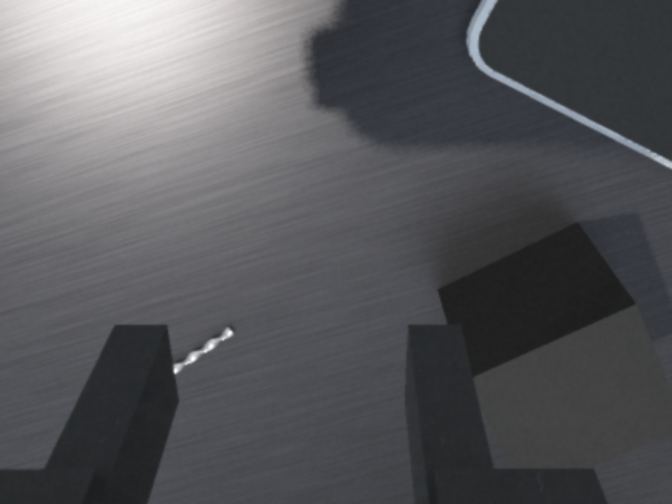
Checking: how far is the cube at (561, 356) from my camera right now? -> about 20.6 centimeters
Checking: how far is the spot at pixel (634, 181) from my camera right now? -> about 23.8 centimeters
Checking: how far is the spot at pixel (402, 376) from my camera right now? -> about 27.2 centimeters
Checking: how far is the spot at pixel (27, 57) from my camera right now? -> about 21.5 centimeters
Checking: how far is the spot at pixel (485, 88) from my camera right now? -> about 22.2 centimeters
Checking: how far is the spot at pixel (407, 105) from my camera right now? -> about 22.4 centimeters
